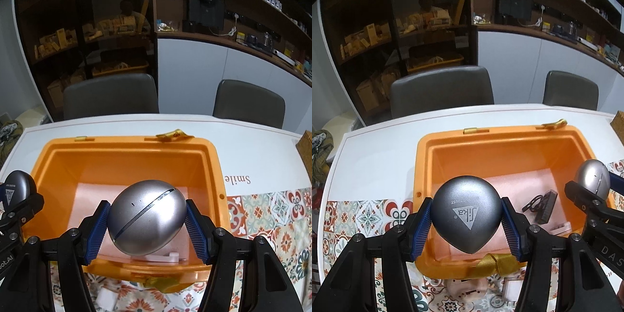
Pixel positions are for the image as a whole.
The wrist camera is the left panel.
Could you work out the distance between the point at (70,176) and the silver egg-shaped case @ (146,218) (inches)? Straight line: 10.5 inches.
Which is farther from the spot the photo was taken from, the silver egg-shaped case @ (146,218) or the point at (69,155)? Farther: the point at (69,155)
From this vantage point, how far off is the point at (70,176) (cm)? About 28.4 centimetres from the camera.
